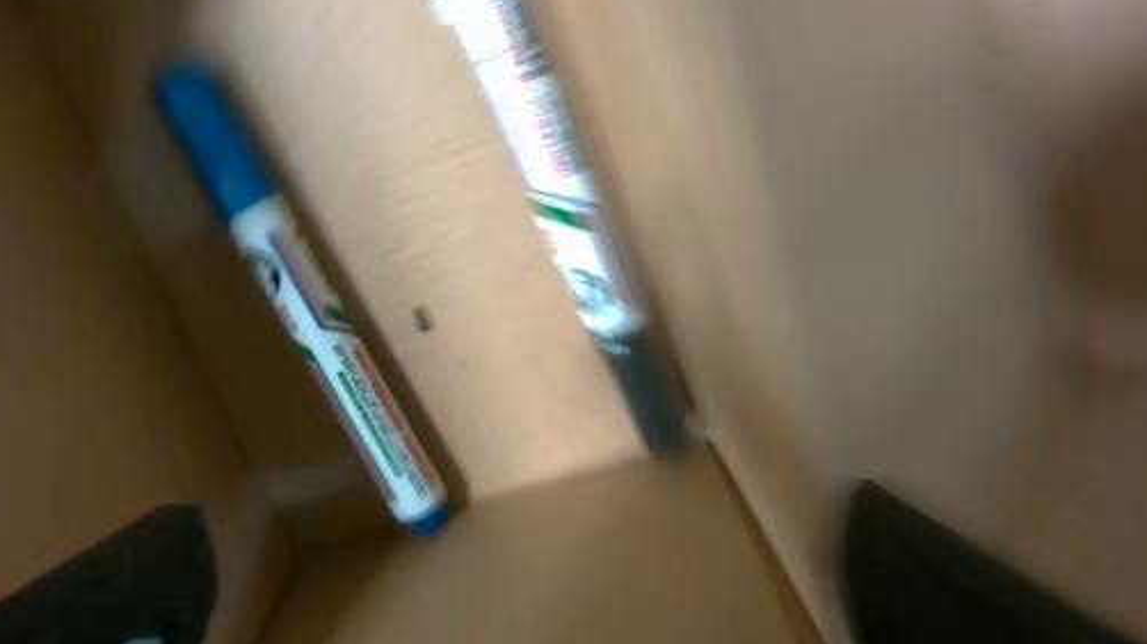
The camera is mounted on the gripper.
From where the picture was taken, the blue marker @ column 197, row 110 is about 180 mm away.
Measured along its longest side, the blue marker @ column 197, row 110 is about 140 mm.
